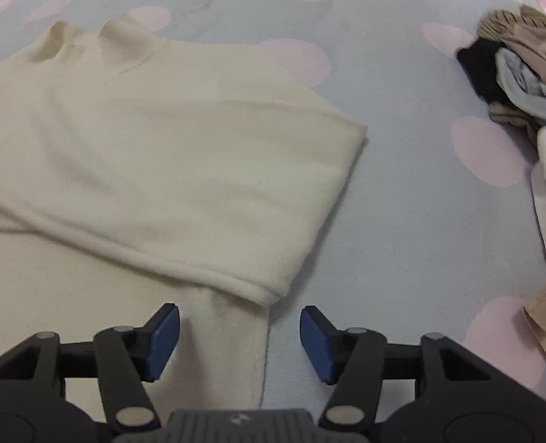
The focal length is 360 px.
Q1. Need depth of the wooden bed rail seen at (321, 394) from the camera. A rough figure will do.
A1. I can't spot any wooden bed rail.

